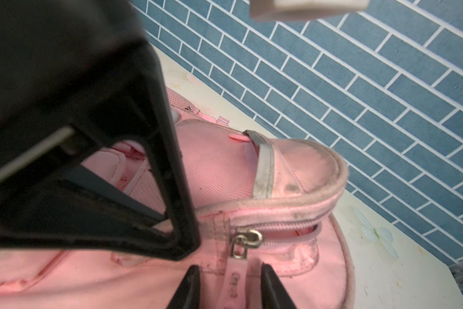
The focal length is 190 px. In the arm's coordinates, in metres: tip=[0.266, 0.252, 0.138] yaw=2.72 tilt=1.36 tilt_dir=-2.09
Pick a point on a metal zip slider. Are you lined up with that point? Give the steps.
Metal zip slider: at (248, 237)
Where the gripper would land if lowered straight down: (225, 275)
Gap right in the picture ≈ 0.002 m
Gap up in the picture ≈ 0.008 m
Picture right, in the arm's axes = (cos(yaw), sin(yaw)) = (cos(2.72), sin(2.72)) = (-0.912, 0.409)
Picture up, in the arm's axes = (-sin(yaw), cos(yaw)) = (-0.409, -0.912)
Move = gap right × picture right + gap up × picture up = 0.002 × (-0.912, 0.409) + 0.008 × (-0.409, -0.912) = (-0.005, -0.006) m
Goal = tip + move = (0.266, 0.252) + (-0.005, -0.006) = (0.261, 0.246) m
Length of the move = √((-0.005)² + (-0.006)²) = 0.008 m
Lined up (within 0.02 m)? 0.008 < 0.02, so yes
